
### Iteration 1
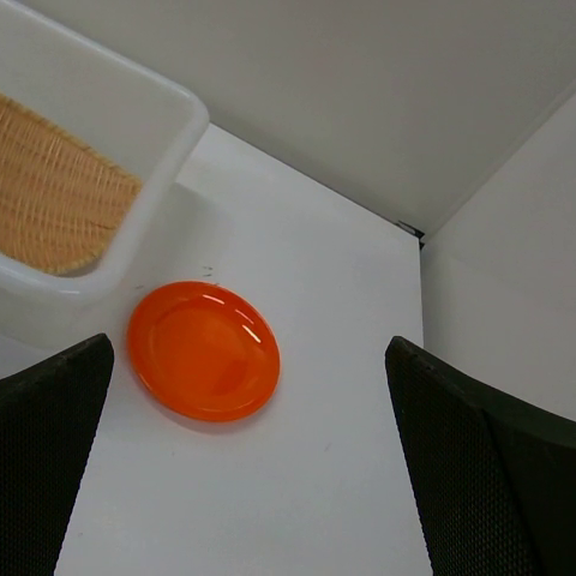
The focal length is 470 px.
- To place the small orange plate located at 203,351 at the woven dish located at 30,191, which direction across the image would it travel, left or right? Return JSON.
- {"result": "left"}
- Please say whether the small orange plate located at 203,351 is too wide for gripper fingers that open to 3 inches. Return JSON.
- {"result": true}

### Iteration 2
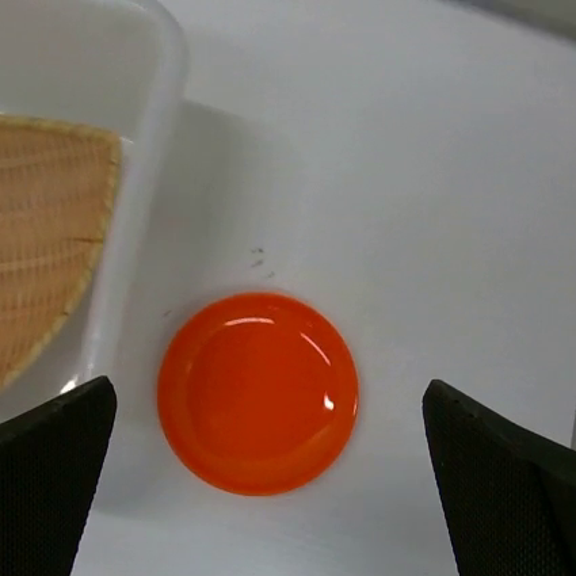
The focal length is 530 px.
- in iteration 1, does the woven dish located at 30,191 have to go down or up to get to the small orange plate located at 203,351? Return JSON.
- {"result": "down"}
